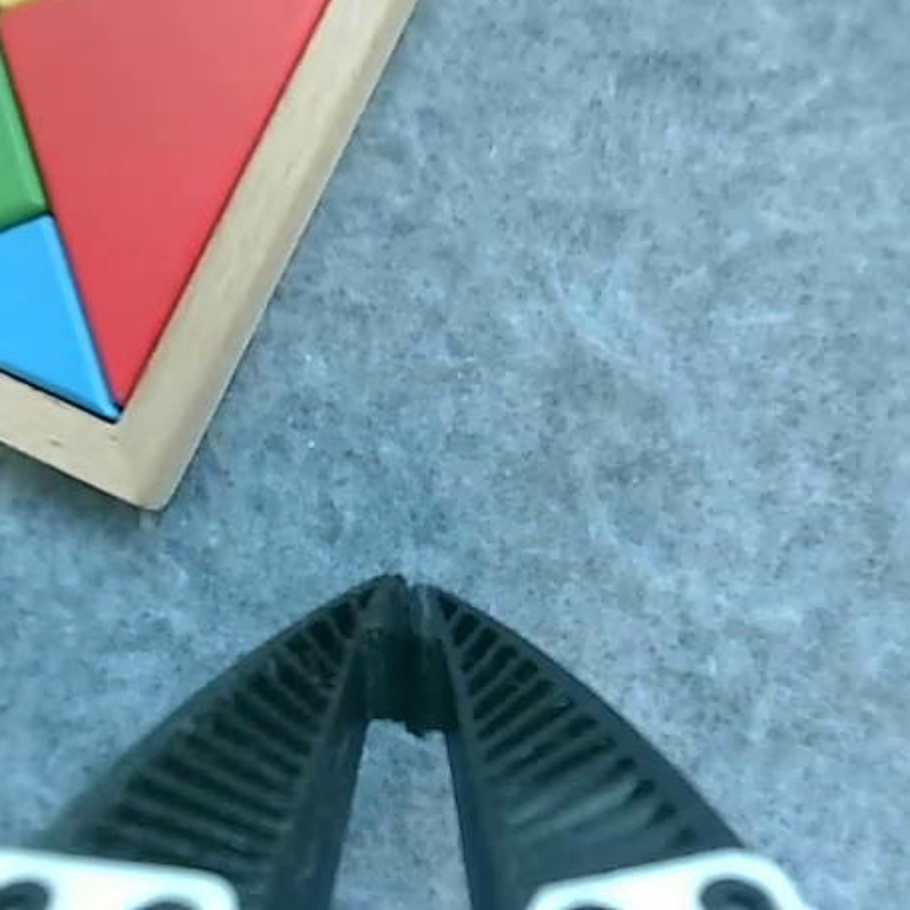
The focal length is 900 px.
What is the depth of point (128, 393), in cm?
13.4
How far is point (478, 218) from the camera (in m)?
0.14
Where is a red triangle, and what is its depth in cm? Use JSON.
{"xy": [152, 68], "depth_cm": 14.0}
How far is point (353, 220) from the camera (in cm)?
14.6
